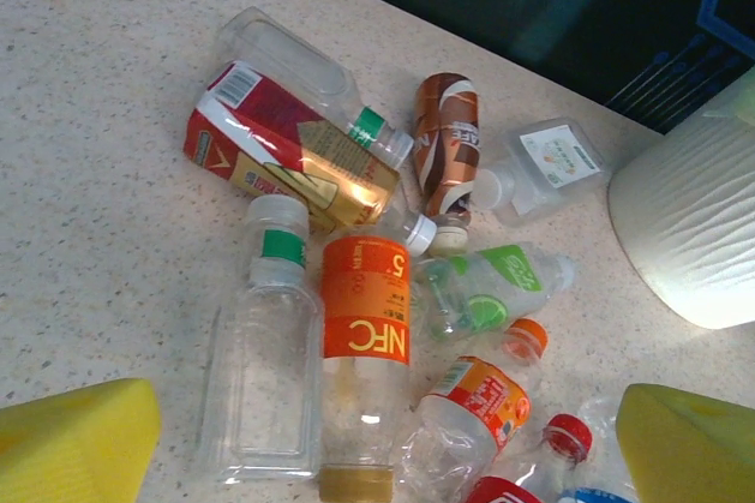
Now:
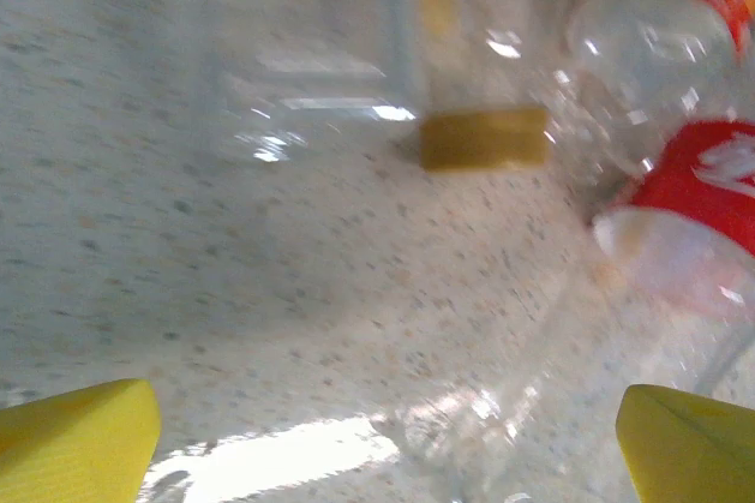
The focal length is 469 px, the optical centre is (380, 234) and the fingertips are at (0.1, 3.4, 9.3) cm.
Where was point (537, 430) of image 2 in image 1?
out of view
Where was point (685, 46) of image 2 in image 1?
[464, 440]
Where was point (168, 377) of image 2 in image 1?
out of view
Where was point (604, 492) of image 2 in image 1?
out of view
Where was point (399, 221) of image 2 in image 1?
out of view
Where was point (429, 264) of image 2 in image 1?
out of view
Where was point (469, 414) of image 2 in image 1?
out of view
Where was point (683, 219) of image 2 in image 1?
out of view
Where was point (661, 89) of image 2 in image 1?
[450, 465]
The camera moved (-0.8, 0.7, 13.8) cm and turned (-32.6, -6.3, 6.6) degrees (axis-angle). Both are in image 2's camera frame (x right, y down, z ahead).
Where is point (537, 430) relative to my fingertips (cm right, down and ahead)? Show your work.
Match in image 1: out of view, so can't triangulate
Depth by eye ≈ 18.5 cm
Right of the camera = (x - centre x) * depth / focal length = (537 - 380) * 18.5 / 469 = 6.2 cm
Down from the camera = (y - centre y) * depth / focal length = (430 - 234) * 18.5 / 469 = 7.7 cm
From the fingertips = (right, down, depth) - fingertips = (6.2, 7.7, 18.5) - (0.1, 3.4, 9.3) = (6.1, 4.3, 9.2) cm
Between the fingers? no
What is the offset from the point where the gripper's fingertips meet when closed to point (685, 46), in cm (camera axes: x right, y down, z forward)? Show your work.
Match in image 1: (464, 440)
Lens distortion: small
Corrected for the turn = (464, 440) rotated by (32.6, 6.3, -6.6) degrees = (519, 149)
Parallax in x = 519 - 685 = -166 px
Pixels from centre = 519 - 380 = 139 px
Depth = (focal length * move right - pixels from centre * move ahead) / parallax = (469 * (-0.8) - 139 * 13.8) / (-166) = (-375.2 - 1918.2) / (-166) = -2293.4 / (-166) = 13.8 cm
Right of the camera ≈ 9.1 cm
Down from the camera ≈ -5.7 cm
From the fingertips = (right, down, depth) - fingertips = (9.1, -5.7, 13.8) - (0.1, 3.4, 9.3) = (9.0, -9.1, 4.5) cm
Between the fingers? no
